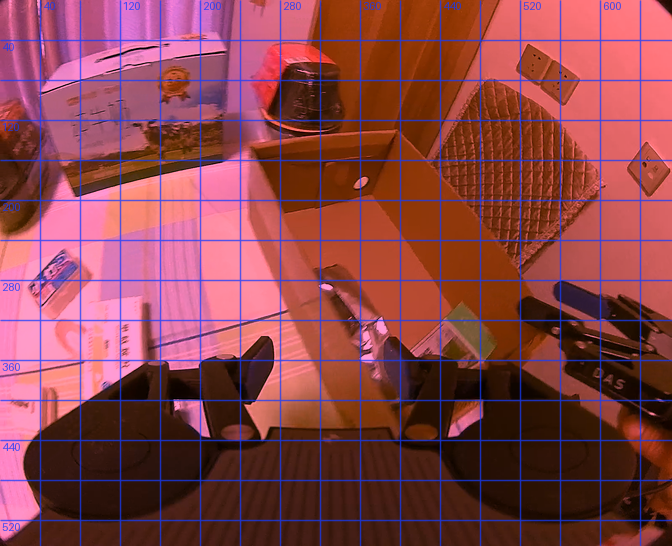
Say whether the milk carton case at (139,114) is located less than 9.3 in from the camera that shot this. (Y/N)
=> N
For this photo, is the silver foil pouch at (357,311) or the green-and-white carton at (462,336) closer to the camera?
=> green-and-white carton
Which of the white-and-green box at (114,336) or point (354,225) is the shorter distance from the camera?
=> white-and-green box at (114,336)
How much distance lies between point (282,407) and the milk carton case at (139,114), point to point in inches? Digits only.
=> 16.8
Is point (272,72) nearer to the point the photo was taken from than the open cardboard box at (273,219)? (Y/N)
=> N
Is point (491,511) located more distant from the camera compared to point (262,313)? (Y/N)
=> N
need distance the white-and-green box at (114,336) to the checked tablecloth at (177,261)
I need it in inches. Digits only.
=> 5.3
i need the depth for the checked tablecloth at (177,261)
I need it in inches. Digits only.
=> 14.7
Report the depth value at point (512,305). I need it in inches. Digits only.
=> 12.5
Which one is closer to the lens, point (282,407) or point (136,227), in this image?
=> point (282,407)
